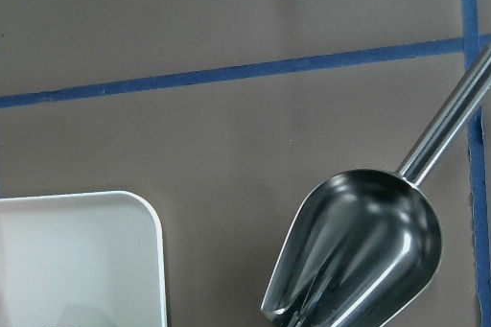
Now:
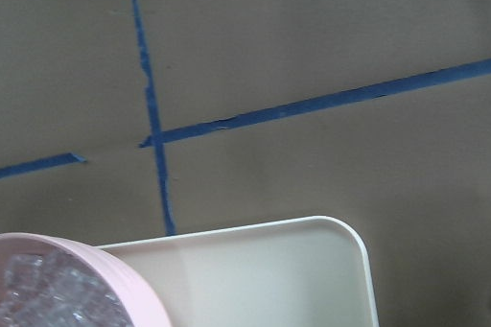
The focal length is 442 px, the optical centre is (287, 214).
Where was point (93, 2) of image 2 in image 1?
out of view
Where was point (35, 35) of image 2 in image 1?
out of view
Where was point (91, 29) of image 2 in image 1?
out of view
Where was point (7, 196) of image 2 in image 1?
out of view
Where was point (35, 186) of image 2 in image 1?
out of view
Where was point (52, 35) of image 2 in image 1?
out of view
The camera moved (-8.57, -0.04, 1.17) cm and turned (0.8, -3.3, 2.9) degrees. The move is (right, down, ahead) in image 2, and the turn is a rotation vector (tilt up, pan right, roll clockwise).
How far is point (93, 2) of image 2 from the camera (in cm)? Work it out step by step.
Match in image 1: out of view, so can't triangulate
Depth ≈ 39.4 cm
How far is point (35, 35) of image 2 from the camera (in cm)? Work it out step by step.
Match in image 1: out of view, so can't triangulate
Depth ≈ 41.1 cm
